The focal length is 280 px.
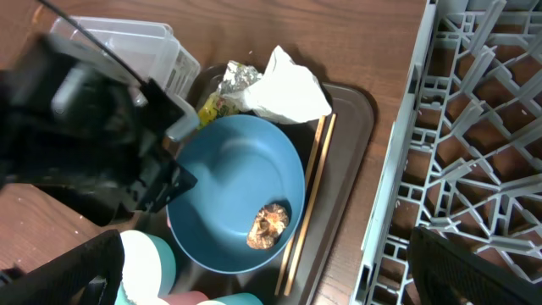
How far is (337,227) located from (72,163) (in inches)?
11.28

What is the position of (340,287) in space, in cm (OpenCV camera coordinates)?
(8.5, 16.2, 32.4)

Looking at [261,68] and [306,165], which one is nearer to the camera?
[306,165]

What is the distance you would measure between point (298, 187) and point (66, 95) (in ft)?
0.823

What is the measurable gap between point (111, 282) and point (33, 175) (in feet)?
0.640

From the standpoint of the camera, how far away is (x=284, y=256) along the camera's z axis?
35.4 centimetres

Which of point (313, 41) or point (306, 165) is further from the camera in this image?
point (313, 41)

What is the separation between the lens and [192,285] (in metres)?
0.395

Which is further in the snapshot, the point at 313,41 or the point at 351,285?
the point at 313,41

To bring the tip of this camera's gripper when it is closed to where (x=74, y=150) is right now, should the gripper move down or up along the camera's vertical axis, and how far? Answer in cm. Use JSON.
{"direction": "up", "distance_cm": 3.5}

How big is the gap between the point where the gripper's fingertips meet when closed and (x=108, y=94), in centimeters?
20.1

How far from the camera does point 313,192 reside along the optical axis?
0.360 meters

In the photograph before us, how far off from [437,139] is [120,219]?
47.7 centimetres

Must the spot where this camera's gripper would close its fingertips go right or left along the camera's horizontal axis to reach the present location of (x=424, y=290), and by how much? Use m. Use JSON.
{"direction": "right", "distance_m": 0.050}

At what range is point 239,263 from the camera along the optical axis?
347 mm

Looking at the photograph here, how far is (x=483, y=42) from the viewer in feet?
1.001

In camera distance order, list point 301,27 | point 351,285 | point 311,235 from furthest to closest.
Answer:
point 301,27
point 311,235
point 351,285

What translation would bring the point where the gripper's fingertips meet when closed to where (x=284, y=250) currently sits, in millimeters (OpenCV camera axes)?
(21, 95, 264)

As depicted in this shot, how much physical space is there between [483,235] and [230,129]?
31.8 centimetres

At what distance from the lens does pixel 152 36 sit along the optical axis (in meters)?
0.457

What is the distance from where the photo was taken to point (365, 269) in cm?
23.9

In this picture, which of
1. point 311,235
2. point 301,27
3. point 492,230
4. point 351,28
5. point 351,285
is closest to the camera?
point 492,230

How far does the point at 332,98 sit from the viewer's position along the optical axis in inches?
15.07

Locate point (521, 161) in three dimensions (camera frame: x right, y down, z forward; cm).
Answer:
(26.4, 1.1, 28.4)

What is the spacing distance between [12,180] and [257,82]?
0.954 ft

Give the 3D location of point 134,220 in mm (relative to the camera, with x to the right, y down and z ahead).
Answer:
(-228, 118, 464)

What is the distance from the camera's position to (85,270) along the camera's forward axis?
6.9cm
